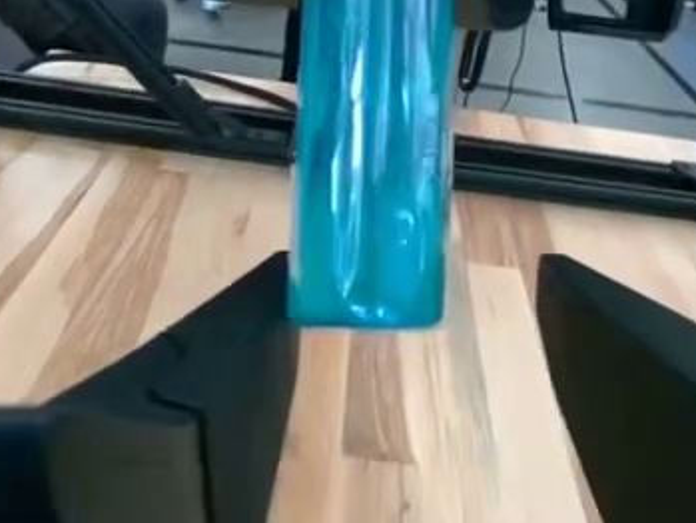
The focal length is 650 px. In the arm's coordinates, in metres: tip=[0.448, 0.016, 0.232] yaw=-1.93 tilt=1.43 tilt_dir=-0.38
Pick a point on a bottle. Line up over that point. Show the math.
Bottle: at (373, 116)
Spot straight below the gripper: (422, 277)
Error right in the picture ≈ -0.013 m
Error up in the picture ≈ -0.013 m (measured parallel to the ground, though from here the point appears above the landing spot)
Picture right, in the arm's axes = (cos(yaw), sin(yaw)) = (cos(-1.93), sin(-1.93)) = (-0.352, -0.936)
Picture up, in the arm's axes = (-sin(yaw), cos(yaw)) = (0.936, -0.352)
Move = error right * picture right + error up * picture up = -0.013 * (-0.352, -0.936) + (-0.013) * (0.936, -0.352) = (-0.008, 0.017) m
Goal = tip + move = (0.448, 0.016) + (-0.008, 0.017) = (0.440, 0.033) m
Length of the move = sqrt((-0.008)^2 + 0.017^2) = 0.019 m
Lined up before moving (within 0.02 m)? 0.019 < 0.02, so yes
